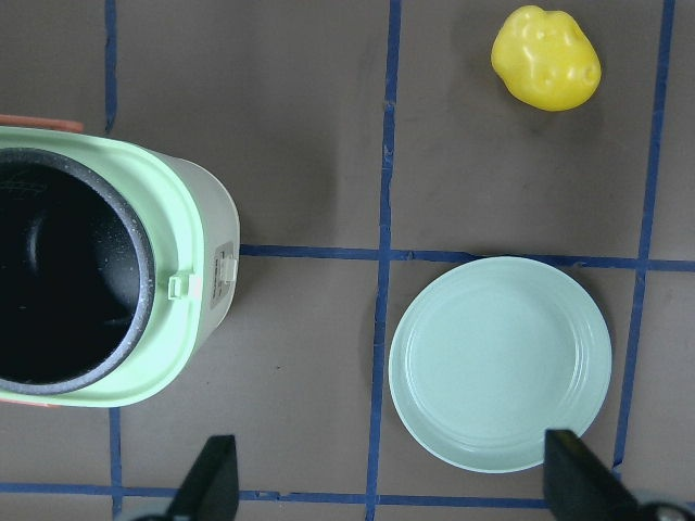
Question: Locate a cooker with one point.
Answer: 174,325

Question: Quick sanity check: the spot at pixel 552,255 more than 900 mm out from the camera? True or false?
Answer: false

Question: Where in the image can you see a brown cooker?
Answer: I don't see any brown cooker in this image.

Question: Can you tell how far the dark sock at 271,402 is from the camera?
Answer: I can't answer that: there isn't a dark sock in the photo.

